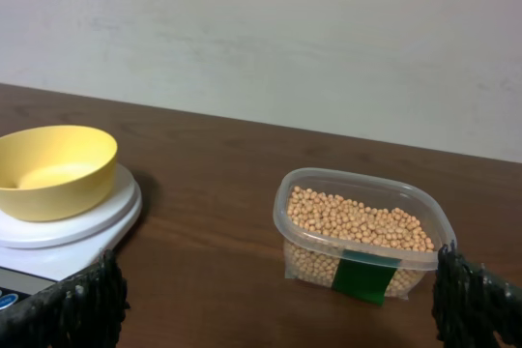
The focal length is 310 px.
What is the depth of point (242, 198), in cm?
39.9
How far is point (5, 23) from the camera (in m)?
0.58
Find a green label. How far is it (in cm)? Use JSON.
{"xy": [363, 278], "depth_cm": 26.4}
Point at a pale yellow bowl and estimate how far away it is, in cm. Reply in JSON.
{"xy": [43, 169], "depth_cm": 31.6}
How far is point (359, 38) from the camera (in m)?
0.52
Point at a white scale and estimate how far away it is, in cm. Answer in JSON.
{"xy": [26, 254], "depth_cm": 25.9}
